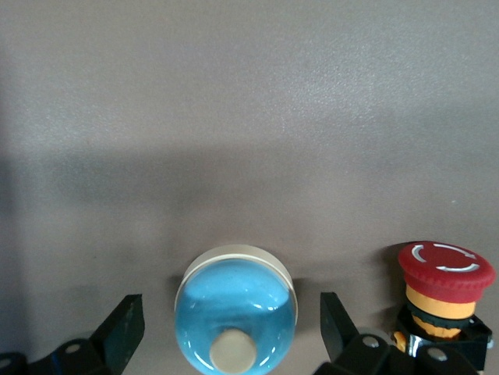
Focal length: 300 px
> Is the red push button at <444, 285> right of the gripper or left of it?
right
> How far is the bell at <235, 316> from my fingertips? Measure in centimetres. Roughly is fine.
around 3 centimetres
